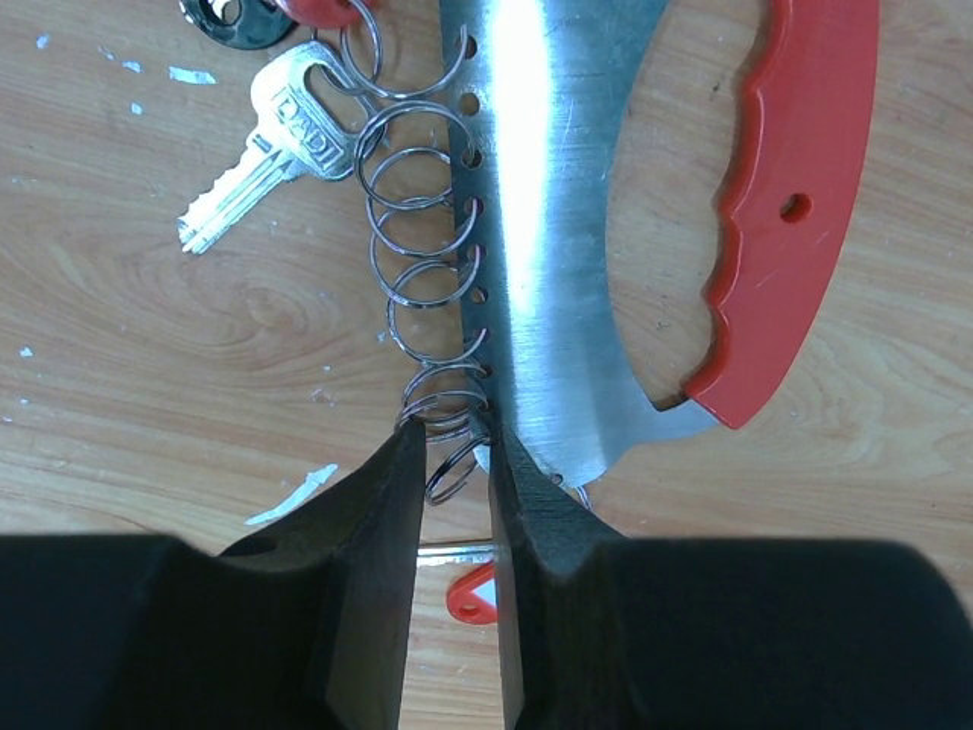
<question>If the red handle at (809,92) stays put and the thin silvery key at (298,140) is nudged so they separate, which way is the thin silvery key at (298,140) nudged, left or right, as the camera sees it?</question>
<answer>Left.</answer>
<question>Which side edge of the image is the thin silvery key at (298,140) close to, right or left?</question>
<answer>Left.</answer>
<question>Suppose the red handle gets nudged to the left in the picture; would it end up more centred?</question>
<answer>Yes.</answer>
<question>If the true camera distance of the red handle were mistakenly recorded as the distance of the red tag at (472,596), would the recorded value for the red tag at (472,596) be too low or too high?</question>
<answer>Too low.</answer>
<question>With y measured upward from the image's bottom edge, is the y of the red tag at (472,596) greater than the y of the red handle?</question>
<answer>No.</answer>
